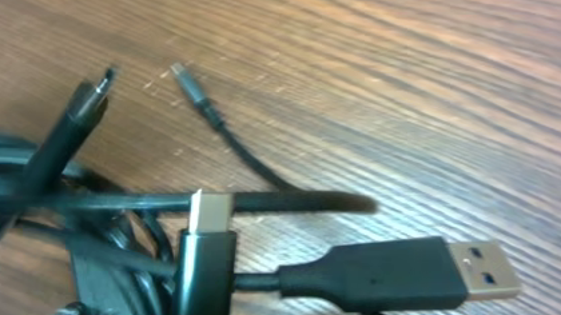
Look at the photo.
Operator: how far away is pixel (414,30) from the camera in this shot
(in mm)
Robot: 235 millimeters
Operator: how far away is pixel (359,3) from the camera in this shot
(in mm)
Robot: 244 millimeters
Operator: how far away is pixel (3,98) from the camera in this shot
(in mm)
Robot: 239 millimeters
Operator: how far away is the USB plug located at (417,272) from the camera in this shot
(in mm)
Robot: 92 millimeters
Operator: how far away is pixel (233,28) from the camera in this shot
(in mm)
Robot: 244 millimeters
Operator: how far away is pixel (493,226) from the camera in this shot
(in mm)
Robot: 195 millimeters
